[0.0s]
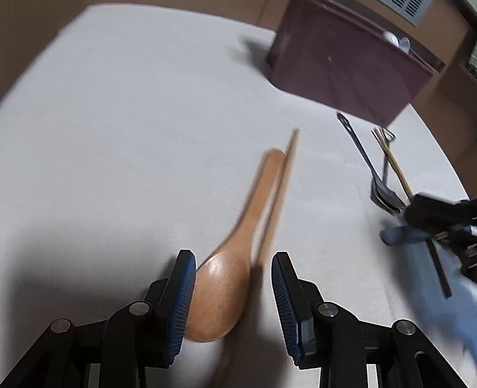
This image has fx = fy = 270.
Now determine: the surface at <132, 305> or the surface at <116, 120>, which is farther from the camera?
surface at <116, 120>
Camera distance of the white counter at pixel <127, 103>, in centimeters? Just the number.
18.6
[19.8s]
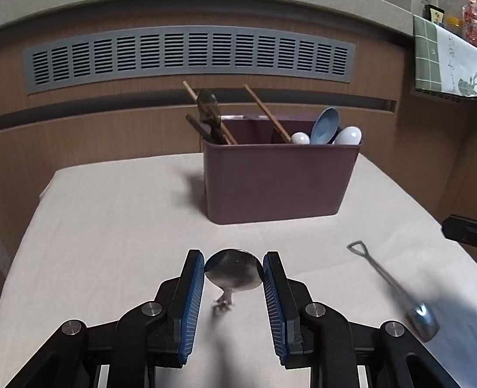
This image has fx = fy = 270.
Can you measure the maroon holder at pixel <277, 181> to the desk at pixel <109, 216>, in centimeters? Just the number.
21.4
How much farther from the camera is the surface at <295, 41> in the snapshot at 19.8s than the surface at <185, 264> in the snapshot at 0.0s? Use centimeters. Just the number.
29.5
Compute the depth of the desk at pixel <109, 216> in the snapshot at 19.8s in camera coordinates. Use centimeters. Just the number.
31.8
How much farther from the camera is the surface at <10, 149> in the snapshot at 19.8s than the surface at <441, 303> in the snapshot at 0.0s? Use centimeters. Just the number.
18.7
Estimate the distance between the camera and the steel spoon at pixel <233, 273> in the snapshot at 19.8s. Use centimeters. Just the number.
12.7
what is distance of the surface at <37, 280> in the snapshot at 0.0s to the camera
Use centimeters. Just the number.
9.9
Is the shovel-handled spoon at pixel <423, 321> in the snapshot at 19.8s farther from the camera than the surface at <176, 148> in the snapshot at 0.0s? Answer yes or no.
Yes
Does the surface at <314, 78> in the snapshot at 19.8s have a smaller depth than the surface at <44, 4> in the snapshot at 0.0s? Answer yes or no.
No
